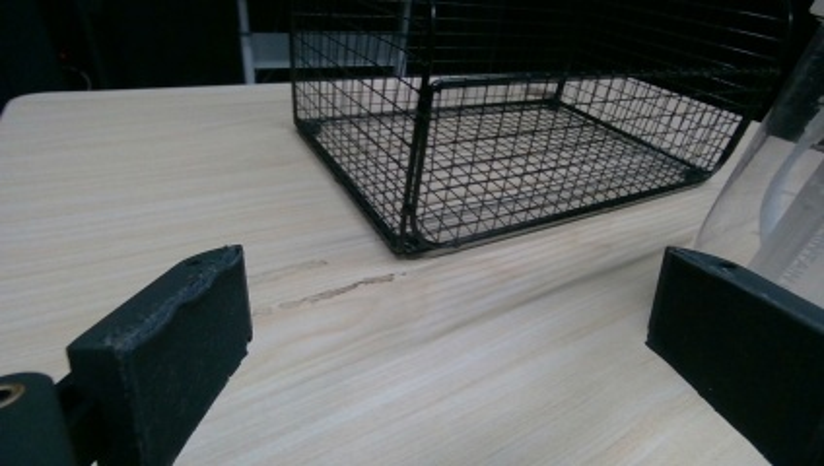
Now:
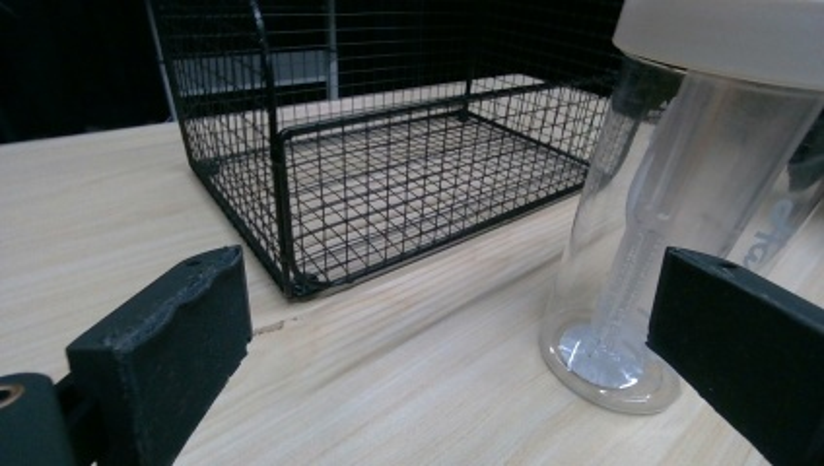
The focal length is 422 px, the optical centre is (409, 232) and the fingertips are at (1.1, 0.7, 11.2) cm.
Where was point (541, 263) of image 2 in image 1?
[645, 253]
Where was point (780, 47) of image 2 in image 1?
out of view
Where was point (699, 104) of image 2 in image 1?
out of view
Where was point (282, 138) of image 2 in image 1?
[433, 90]
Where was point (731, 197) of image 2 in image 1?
out of view
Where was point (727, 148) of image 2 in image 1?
out of view
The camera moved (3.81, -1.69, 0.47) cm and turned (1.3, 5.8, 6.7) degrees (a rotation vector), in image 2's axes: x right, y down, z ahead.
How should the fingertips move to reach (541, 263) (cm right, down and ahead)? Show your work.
Match in image 1: (645, 253)
Lens distortion: small
With the camera's turn undone = (645, 253) rotated by (-1.3, -5.8, -6.7) degrees = (593, 237)
Shift in x = 593 - 541 = 52 px
Pixels from centre = 593 - 409 = 184 px
Depth = (focal length * move right - pixels from centre * move ahead) / shift = (422 * 3.81 - 184 * 0.47) / 52 = (1607.82 - 86.48) / 52 = 1521.34 / 52 = 29.3 cm
Right of the camera = (x - centre x) * depth / focal length = (541 - 409) * 29.3 / 422 = 9.2 cm
Down from the camera = (y - centre y) * depth / focal length = (263 - 232) * 29.3 / 422 = 2.2 cm
From the fingertips = (right, down, depth) - fingertips = (9.2, 2.2, 29.3) - (1.1, 0.7, 11.2) = (8.1, 1.5, 18.1) cm
Between the fingers? no
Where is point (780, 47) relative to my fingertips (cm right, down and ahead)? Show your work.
Match in image 1: out of view, so can't triangulate
Depth ≈ 10.7 cm
Right of the camera = (x - centre x) * depth / focal length = (780 - 409) * 10.7 / 422 = 9.4 cm
Down from the camera = (y - centre y) * depth / focal length = (47 - 232) * 10.7 / 422 = -4.7 cm
From the fingertips = (right, down, depth) - fingertips = (9.4, -4.7, 10.7) - (1.1, 0.7, 11.2) = (8.3, -5.4, -0.5) cm
Between the fingers? no
